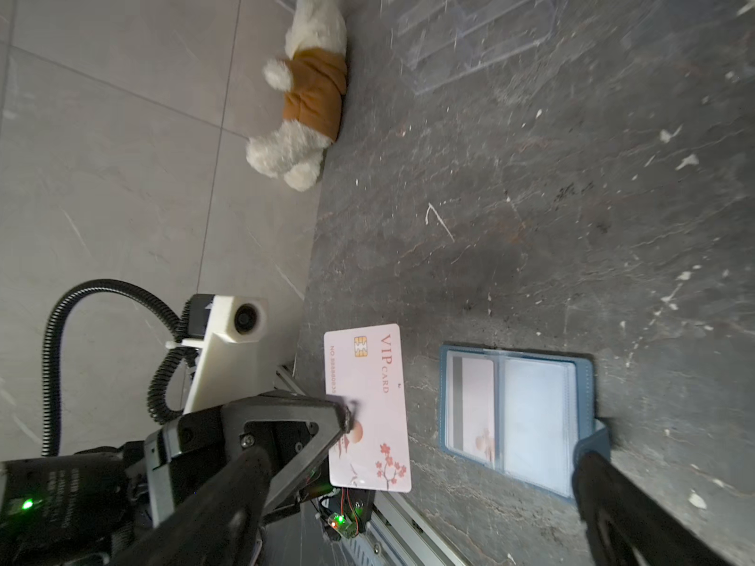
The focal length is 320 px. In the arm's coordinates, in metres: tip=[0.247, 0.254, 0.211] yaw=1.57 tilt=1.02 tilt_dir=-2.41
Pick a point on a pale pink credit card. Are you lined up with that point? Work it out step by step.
Pale pink credit card: at (364, 376)
Going straight down, the gripper lands at: (623, 403)
Offset right in the picture ≈ -0.089 m
Offset up in the picture ≈ 0.021 m
Picture right, in the arm's axes = (cos(yaw), sin(yaw)) = (cos(1.57), sin(1.57)) = (0.001, 1.000)
Picture up, in the arm's axes = (-sin(yaw), cos(yaw)) = (-1.000, 0.001)
Move = offset right * picture right + offset up * picture up = -0.089 * (0.001, 1.000) + 0.021 * (-1.000, 0.001) = (-0.021, -0.089) m
New position = tip + move = (0.247, 0.254) + (-0.021, -0.089) = (0.226, 0.165) m
Distance to move = sqrt((-0.021)^2 + (-0.089)^2) = 0.091 m
Lined up (within 0.02 m)? 0.091 >= 0.02, so no
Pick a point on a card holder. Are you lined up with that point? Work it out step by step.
Card holder: at (515, 399)
Going straight down, the gripper lands at: (623, 403)
Offset right in the picture ≈ -0.082 m
Offset up in the picture ≈ -0.003 m
Picture right, in the arm's axes = (cos(yaw), sin(yaw)) = (cos(1.57), sin(1.57)) = (0.001, 1.000)
Picture up, in the arm's axes = (-sin(yaw), cos(yaw)) = (-1.000, 0.001)
Move = offset right * picture right + offset up * picture up = -0.082 * (0.001, 1.000) + (-0.003) * (-1.000, 0.001) = (0.003, -0.082) m
New position = tip + move = (0.247, 0.254) + (0.003, -0.082) = (0.250, 0.172) m
Distance to move = sqrt(0.003^2 + (-0.082)^2) = 0.082 m
Lined up (within 0.02 m)? 0.082 >= 0.02, so no
